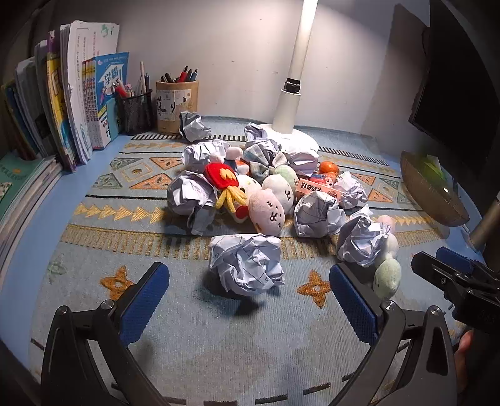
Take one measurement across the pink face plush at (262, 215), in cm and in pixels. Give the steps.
Real size ≈ 3.7 cm
Opposite edges: (251, 221), (281, 206)
Size in the image = √((281 - 251)² + (221 - 206)²) = 34 px
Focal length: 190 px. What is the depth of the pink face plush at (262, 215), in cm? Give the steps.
Distance from the camera = focal length × real size / size in the image = 190 × 3.7 / 34 = 20.7 cm
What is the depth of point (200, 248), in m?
0.197
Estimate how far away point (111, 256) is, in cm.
16.7
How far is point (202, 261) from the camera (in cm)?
18.7
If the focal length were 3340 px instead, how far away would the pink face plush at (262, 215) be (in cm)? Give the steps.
Distance from the camera = focal length × real size / size in the image = 3340 × 3.7 / 34 = 363.5 cm
